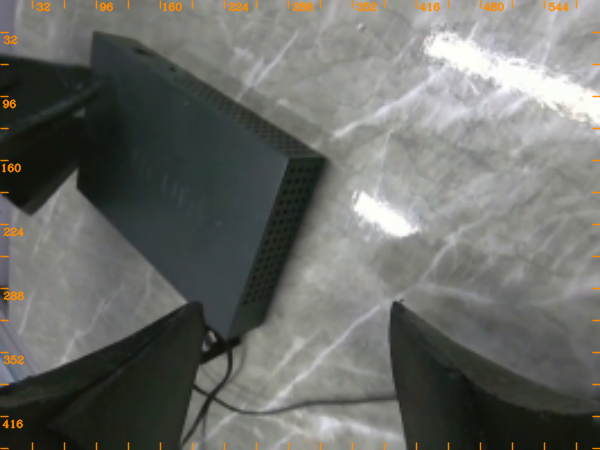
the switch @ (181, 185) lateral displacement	left: 5.8 cm
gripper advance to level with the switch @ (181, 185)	8.2 cm
